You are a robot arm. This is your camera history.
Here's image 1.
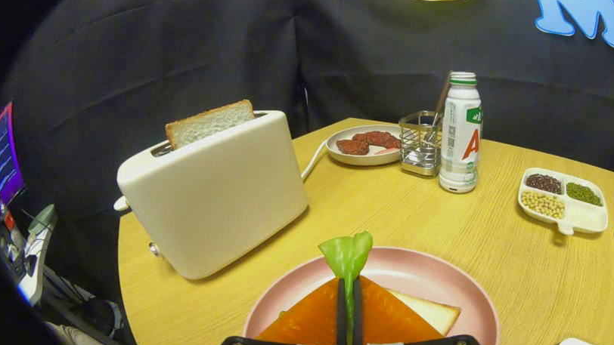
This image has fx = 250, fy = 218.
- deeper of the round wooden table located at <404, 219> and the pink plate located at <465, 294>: the round wooden table
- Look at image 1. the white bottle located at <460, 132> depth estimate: 11.4 in
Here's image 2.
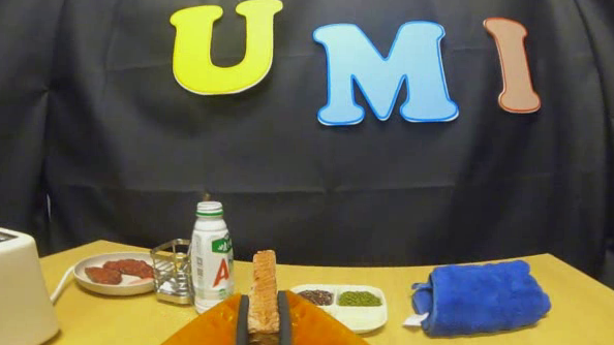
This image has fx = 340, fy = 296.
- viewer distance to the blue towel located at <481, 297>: 15.8 in
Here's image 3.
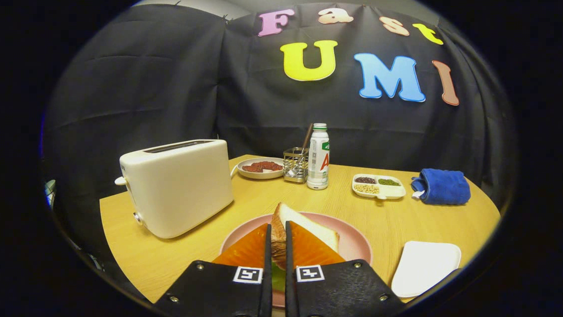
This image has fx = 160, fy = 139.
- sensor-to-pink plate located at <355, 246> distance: 7.6 in
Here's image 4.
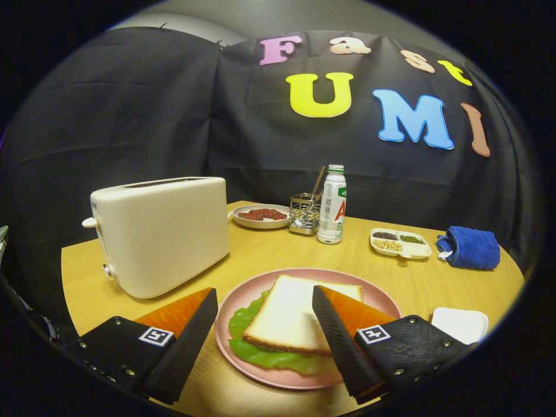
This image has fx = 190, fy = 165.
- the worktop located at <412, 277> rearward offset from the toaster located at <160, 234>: 2.5 in
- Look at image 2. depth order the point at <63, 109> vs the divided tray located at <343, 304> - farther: the point at <63, 109>
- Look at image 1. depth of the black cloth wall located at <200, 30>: 26.8 in
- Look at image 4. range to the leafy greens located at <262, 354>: 4.3 in
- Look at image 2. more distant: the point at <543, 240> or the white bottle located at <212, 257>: the point at <543, 240>
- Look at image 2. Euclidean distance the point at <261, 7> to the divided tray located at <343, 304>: 33.1 in
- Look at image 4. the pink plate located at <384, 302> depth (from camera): 7.2 in
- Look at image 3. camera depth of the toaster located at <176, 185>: 8.8 in
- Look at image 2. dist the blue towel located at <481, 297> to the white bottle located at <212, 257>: 15.3 in
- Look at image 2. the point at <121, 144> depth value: 33.0 in
